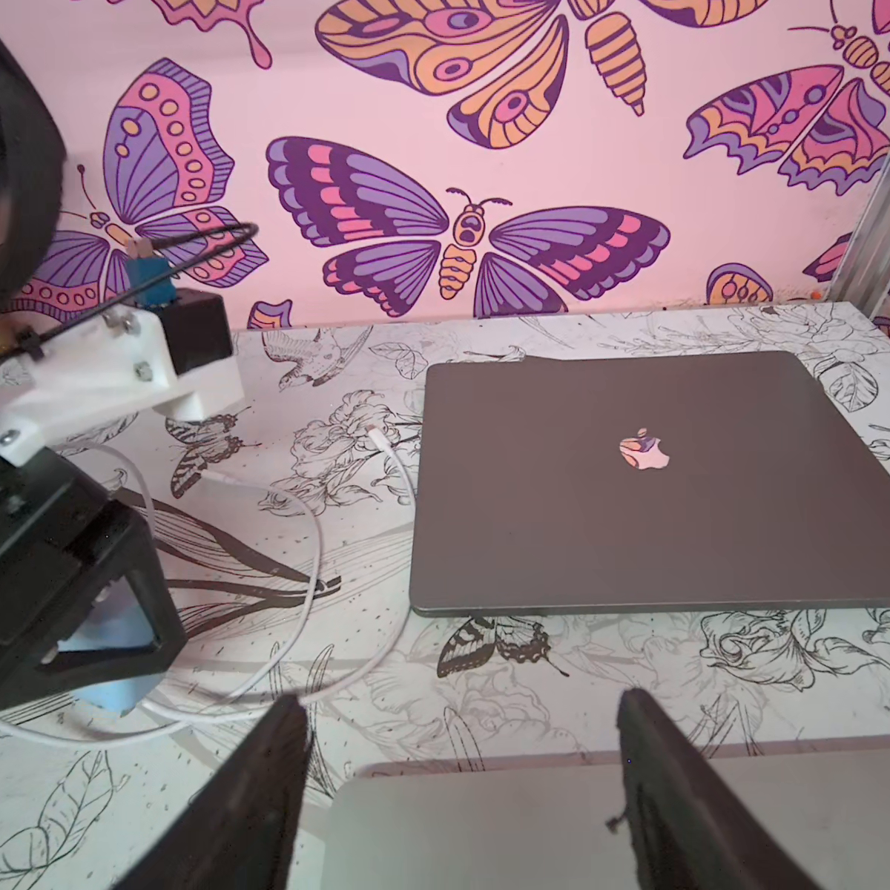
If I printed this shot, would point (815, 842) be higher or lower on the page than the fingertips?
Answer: lower
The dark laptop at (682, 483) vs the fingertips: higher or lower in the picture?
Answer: higher
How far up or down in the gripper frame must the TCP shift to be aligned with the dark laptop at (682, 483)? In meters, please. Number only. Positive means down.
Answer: 0.081
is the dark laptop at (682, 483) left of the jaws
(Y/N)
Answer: N
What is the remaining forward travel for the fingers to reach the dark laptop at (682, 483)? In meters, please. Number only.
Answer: 0.215
